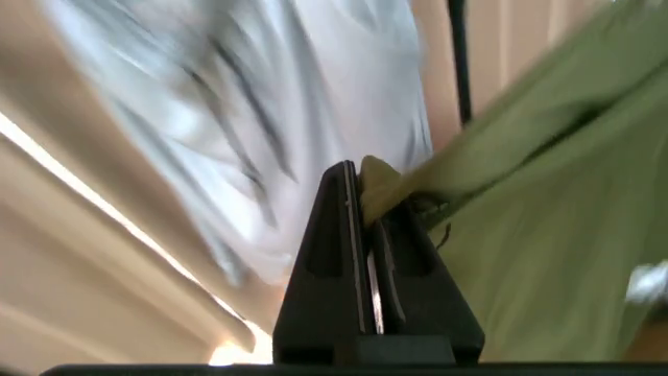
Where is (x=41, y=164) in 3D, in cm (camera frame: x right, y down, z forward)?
(-43.2, -3.8, 51.7)

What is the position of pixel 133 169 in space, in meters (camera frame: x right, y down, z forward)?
(-0.340, -0.035, 0.600)

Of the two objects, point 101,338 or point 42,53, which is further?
point 101,338

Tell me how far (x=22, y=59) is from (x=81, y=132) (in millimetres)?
115

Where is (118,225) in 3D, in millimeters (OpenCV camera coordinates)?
(-379, 65, 622)

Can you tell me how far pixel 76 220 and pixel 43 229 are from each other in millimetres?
66

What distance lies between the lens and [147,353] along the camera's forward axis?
0.819m

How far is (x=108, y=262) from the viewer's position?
67.8cm

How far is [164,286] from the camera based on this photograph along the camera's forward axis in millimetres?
745

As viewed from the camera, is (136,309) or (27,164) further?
(136,309)

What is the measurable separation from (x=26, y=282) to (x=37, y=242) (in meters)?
0.072

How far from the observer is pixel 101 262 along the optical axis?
2.222 ft

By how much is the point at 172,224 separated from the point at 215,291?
222 mm

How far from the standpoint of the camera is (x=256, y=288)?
2.909ft

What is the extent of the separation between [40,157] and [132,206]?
153 mm

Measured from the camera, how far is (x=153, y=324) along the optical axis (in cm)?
81.8

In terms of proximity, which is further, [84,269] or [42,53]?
[84,269]

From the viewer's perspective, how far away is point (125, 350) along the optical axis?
2.540 ft

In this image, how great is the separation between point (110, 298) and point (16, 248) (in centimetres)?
20.4

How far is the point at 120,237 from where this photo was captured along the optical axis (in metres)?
0.634

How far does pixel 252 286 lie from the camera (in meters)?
0.874
